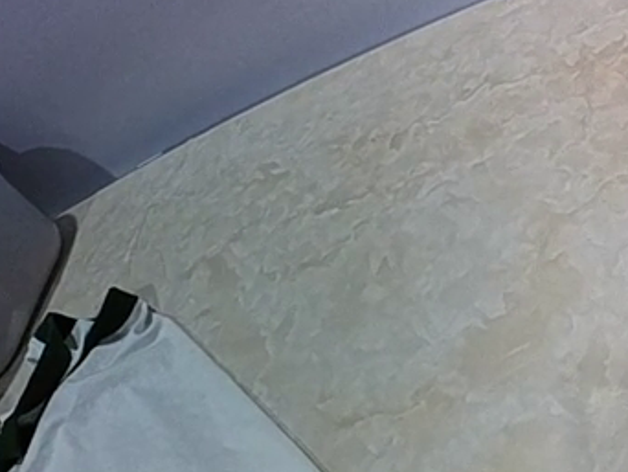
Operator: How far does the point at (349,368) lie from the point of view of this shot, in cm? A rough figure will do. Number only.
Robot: 36
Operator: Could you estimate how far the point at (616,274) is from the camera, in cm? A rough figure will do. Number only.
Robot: 29
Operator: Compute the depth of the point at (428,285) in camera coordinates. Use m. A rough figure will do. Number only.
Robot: 0.36
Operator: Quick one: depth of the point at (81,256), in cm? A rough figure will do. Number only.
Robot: 68
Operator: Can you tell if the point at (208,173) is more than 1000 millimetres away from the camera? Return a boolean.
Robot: False
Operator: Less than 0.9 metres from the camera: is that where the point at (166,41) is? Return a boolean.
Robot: True
